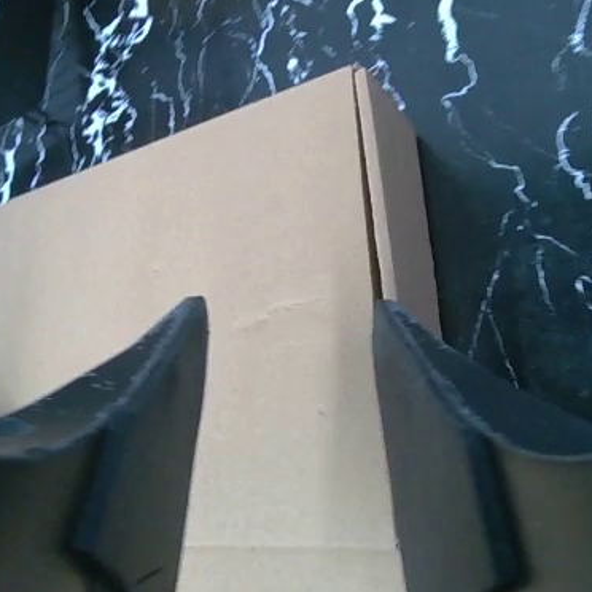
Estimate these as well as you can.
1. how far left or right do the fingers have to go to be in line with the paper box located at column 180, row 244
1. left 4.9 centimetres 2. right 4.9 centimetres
1
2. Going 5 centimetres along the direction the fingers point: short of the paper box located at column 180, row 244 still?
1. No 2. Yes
2
